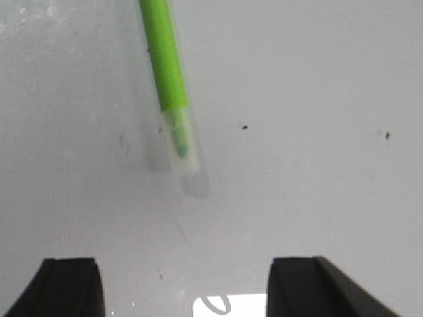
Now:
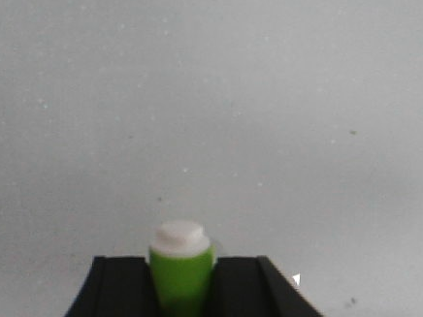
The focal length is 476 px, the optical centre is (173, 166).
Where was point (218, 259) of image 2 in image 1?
on the gripper
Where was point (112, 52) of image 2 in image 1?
out of view
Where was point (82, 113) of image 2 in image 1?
out of view
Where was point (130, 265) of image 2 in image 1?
on the gripper
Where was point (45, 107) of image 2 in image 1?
out of view
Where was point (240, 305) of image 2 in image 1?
on the gripper
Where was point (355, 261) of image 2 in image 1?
out of view
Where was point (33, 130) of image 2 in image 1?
out of view
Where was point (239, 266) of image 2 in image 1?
on the gripper
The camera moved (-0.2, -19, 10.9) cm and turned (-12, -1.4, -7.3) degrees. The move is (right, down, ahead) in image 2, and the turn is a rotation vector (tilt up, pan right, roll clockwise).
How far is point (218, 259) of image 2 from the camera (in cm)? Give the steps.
Same point in image 1: it moves with the camera, so can't triangulate
Estimated depth: about 11.0 cm
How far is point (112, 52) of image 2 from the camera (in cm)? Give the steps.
Same point in image 1: out of view, so can't triangulate
Estimated depth: about 12.4 cm
